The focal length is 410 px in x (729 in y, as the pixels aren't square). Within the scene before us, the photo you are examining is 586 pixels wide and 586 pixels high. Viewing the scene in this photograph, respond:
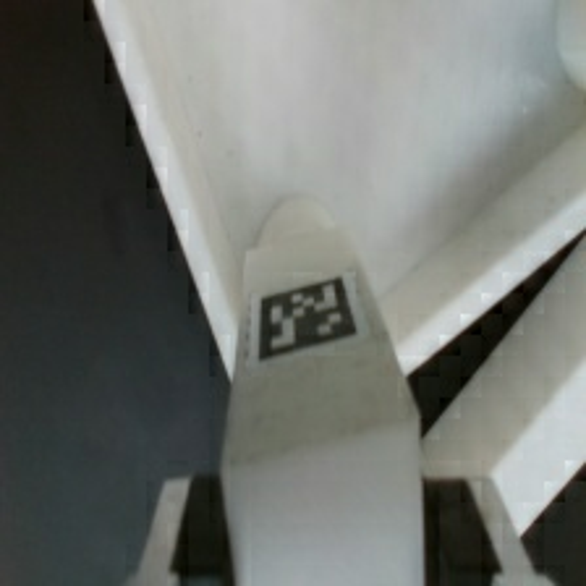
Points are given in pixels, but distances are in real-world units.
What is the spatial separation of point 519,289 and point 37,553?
20.1 cm

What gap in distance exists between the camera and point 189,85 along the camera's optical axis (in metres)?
0.135

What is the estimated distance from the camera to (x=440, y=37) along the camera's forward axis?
13.7 cm

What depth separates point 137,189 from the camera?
0.468 feet

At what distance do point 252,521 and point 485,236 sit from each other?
112 millimetres

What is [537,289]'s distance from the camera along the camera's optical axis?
0.525 ft

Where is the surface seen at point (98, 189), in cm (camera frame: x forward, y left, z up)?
(14.2, 6.8, 1.9)

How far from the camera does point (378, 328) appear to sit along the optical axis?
83mm

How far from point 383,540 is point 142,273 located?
0.362 ft

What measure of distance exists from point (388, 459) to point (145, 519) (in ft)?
0.441

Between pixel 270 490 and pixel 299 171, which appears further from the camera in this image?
pixel 299 171

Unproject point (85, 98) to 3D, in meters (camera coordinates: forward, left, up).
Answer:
(0.136, 0.070, 0.035)

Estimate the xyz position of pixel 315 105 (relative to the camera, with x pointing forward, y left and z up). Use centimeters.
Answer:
(13.9, -0.6, 3.4)

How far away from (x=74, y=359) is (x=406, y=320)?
0.121 metres

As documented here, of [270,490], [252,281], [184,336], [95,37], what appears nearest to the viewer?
[270,490]

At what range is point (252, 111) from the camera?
5.43 inches

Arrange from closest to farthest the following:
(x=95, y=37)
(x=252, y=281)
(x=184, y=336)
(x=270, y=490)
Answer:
(x=270, y=490) < (x=252, y=281) < (x=95, y=37) < (x=184, y=336)

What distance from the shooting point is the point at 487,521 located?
73mm

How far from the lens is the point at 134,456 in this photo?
0.163 metres

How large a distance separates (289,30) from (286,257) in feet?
0.149

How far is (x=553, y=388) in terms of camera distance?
0.459ft

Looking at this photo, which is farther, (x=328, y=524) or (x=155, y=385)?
(x=155, y=385)

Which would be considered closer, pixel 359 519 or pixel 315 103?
pixel 359 519
